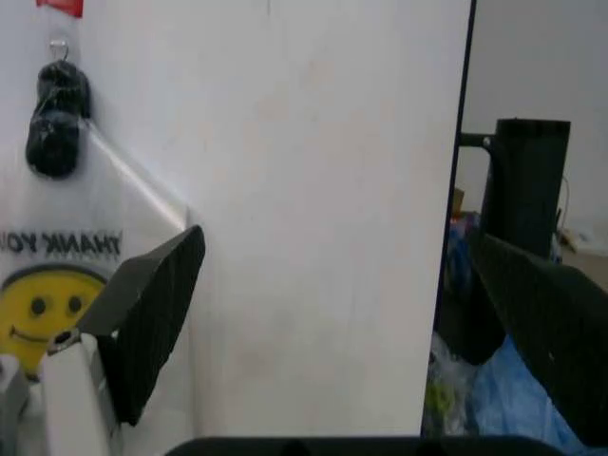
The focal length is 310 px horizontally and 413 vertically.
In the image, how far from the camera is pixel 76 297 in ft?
1.313

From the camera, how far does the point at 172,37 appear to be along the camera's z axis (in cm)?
38.5

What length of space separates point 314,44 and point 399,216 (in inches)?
8.06

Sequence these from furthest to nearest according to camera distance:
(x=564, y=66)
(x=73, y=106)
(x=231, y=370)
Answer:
1. (x=564, y=66)
2. (x=231, y=370)
3. (x=73, y=106)

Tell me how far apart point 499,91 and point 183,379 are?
2095mm

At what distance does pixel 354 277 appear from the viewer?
44.1 centimetres

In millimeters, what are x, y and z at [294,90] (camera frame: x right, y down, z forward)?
(-9, -135, 397)

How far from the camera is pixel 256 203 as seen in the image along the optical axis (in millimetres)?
422

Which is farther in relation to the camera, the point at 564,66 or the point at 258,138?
the point at 564,66

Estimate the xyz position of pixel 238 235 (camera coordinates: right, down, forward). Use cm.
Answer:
(-8.7, 0.6, 43.0)

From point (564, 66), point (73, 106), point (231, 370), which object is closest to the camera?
point (73, 106)

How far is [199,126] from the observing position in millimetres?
404

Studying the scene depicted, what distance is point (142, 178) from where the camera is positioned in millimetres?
404

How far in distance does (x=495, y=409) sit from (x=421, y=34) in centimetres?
55.5

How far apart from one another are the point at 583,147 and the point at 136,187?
2547mm

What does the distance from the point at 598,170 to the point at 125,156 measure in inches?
104.80

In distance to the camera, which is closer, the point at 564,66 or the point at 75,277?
the point at 75,277

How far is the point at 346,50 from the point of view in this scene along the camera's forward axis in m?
0.388

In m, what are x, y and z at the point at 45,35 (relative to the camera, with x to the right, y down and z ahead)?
(-0.325, -0.184, 0.385)

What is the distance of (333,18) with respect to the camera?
38.1 cm

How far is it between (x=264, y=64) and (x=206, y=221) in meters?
0.176

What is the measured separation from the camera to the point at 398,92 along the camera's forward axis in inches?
15.64
